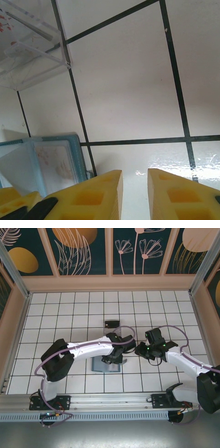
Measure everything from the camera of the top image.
Q1. Teleop check: in the wrist view, should I jog up or down to line up with the tiles at (126,91), and how far? No need to be exact.
A1. up: 2 cm

Q2. How much farther forward along the tool axis is the tiles at (126,91) than the fingertips? No need to be exact.
A2. 7 cm

